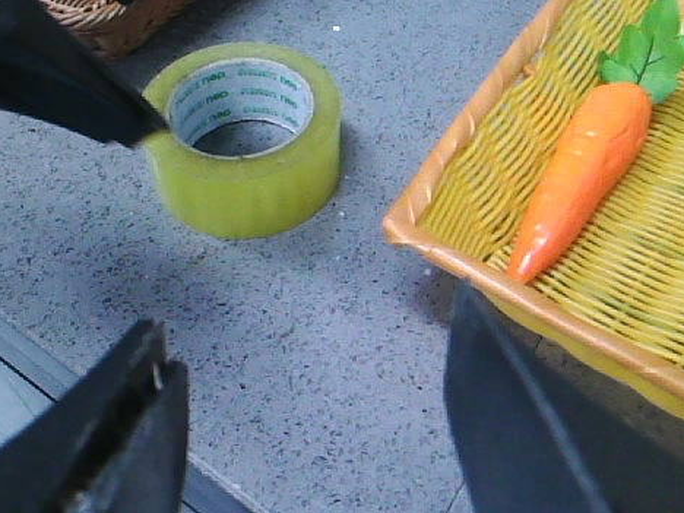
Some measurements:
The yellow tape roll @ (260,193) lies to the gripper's left.
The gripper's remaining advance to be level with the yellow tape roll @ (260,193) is 9.4 inches.
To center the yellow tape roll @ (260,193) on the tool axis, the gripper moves 0.9 inches to the left and 2.7 inches down.
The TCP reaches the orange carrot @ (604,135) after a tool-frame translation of 6.0 inches to the right, 1.7 inches down and 10.2 inches forward.
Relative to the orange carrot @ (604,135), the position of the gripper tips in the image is lower.
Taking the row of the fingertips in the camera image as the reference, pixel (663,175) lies above it.
